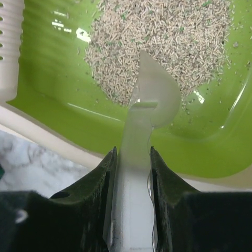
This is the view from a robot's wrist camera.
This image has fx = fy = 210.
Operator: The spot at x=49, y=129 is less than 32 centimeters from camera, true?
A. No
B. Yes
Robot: B. Yes
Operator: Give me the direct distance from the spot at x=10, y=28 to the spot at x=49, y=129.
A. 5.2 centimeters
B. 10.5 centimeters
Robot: B. 10.5 centimeters
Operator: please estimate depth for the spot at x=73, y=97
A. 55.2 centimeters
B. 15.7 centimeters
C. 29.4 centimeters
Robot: C. 29.4 centimeters
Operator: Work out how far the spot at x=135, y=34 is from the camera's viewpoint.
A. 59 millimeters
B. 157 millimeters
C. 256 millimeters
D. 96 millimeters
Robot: C. 256 millimeters
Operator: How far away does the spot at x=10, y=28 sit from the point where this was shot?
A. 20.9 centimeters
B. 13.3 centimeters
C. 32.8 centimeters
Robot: A. 20.9 centimeters
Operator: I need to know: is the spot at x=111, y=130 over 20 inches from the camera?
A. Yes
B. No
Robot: B. No
